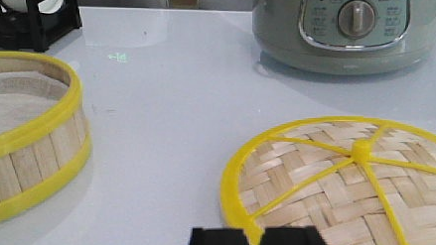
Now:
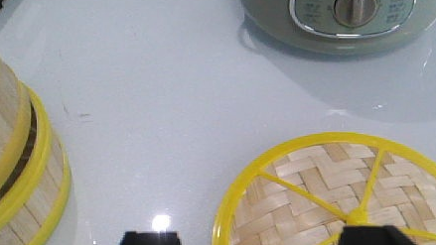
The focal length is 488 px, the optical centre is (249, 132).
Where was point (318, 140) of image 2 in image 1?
[325, 120]
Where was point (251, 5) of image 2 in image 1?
[266, 35]
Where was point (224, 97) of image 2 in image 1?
[239, 102]
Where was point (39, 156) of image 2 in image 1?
[69, 101]
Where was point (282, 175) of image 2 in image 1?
[290, 136]
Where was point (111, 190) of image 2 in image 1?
[128, 157]
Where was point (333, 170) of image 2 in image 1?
[338, 131]
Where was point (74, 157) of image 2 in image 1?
[97, 136]
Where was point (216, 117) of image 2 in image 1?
[230, 114]
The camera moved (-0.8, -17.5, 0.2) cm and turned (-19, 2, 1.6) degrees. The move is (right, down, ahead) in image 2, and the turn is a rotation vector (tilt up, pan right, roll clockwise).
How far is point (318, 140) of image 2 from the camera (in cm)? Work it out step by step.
In image 1: (325, 120)
Lens distortion: small
Without the rotation = (325, 120) rotated by (19, -2, -1.6) degrees = (309, -51)
Parallax in y = -51 - 140 = -191 px
Pixels from centre = -51 - 132 = -183 px
Depth = (focal length * move down - pixels from centre * move ahead) / parallax = (488 * (-17.5) - (-183) * 0.2) / (-191) = (-8540 - (-36.6)) / (-191) = -8503.4 / (-191) = 44.5 cm
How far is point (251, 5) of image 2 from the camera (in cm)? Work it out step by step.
In image 1: (266, 35)
Lens distortion: small
Without the rotation = (266, 35) rotated by (19, -2, -1.6) degrees = (244, -153)
Parallax in y = -153 - 5 = -158 px
Pixels from centre = -153 - 132 = -285 px
Depth = (focal length * move down - pixels from centre * move ahead) / parallax = (488 * (-17.5) - (-285) * 0.2) / (-158) = (-8540 - (-57)) / (-158) = -8483 / (-158) = 53.7 cm
